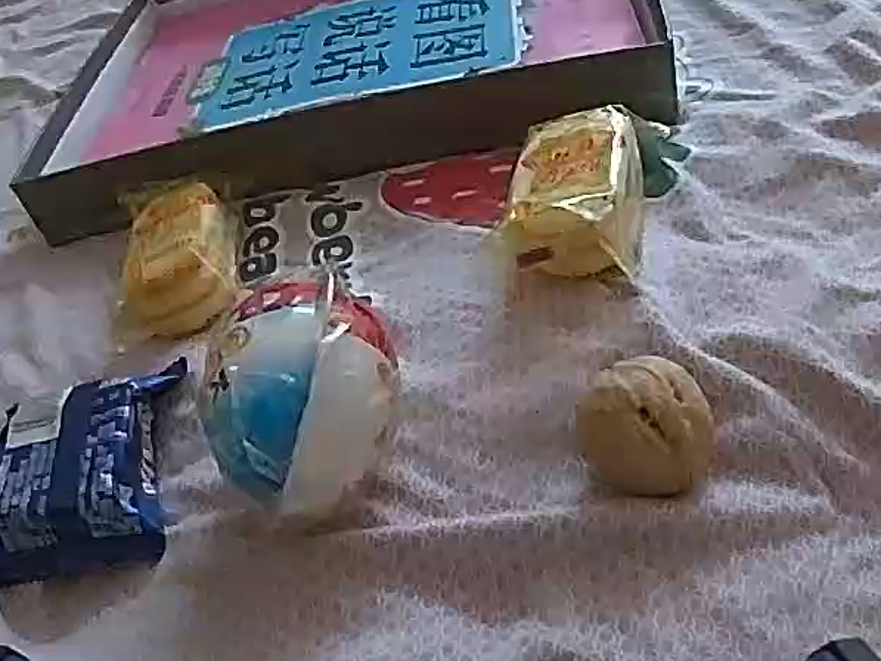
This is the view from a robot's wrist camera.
Does the tan walnut measure less than 80 millimeters from side to side? Yes or no?
=> yes
